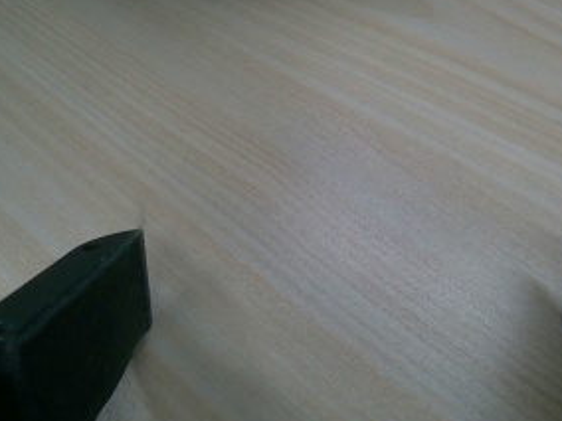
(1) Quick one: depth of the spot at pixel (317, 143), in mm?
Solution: 119 millimetres.
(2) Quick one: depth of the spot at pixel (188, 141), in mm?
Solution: 122 millimetres.
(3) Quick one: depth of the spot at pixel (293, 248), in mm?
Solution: 105 millimetres.
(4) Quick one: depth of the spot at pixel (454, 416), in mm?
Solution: 86 millimetres.
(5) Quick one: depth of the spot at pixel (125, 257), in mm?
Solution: 75 millimetres.
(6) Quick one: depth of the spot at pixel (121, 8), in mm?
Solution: 150 millimetres.
